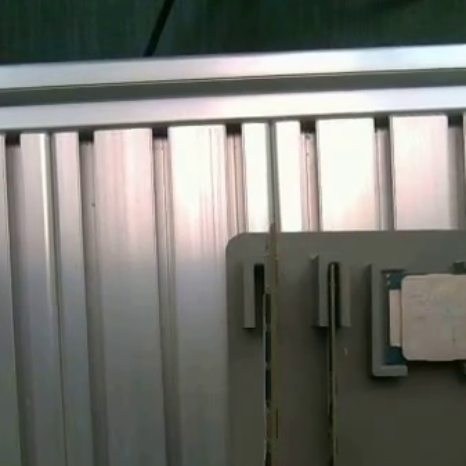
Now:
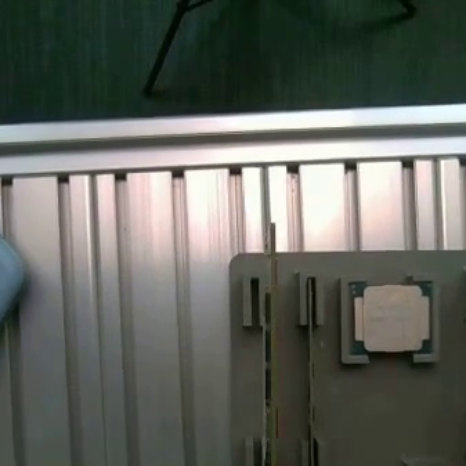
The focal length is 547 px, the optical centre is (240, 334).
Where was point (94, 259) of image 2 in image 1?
[53, 240]
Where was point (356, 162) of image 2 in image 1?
[389, 117]
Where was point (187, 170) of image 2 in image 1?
[171, 127]
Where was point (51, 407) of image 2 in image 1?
out of view
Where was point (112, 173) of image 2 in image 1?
[75, 131]
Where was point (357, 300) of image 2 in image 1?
[393, 294]
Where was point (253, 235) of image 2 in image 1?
[257, 210]
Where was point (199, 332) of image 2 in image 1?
[187, 335]
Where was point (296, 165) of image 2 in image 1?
[312, 120]
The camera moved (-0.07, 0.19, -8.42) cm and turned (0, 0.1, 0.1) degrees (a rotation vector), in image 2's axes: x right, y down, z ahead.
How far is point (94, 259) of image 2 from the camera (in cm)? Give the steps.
In image 1: (53, 240)
Lens distortion: small
Without the rotation = (53, 240) rotated by (0, -0.1, -0.1) degrees = (52, 240)
Parallax in x = 52 - 94 = -42 px
Pixels from centre = 52 - 240 = -188 px
Depth = (focal length * move right - pixels from centre * move ahead) / parallax = (547 * (-0.07) - (-188) * (-8.42)) / (-42) = (-38.29 - 1582.96) / (-42) = -1621.25 / (-42) = 38.6 cm
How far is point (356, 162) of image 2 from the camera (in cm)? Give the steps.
In image 1: (389, 117)
Lens distortion: small
Without the rotation = (389, 117) rotated by (0, -0.1, -0.1) degrees = (388, 117)
Parallax in y = 117 - 162 = -45 px
Pixels from centre = 117 - 334 = -217 px
Depth = (focal length * move down - pixels from centre * move ahead) / parallax = (547 * 0.19 - (-217) * (-8.42)) / (-45) = (103.93 - 1827.14) / (-45) = -1723.21 / (-45) = 38.3 cm
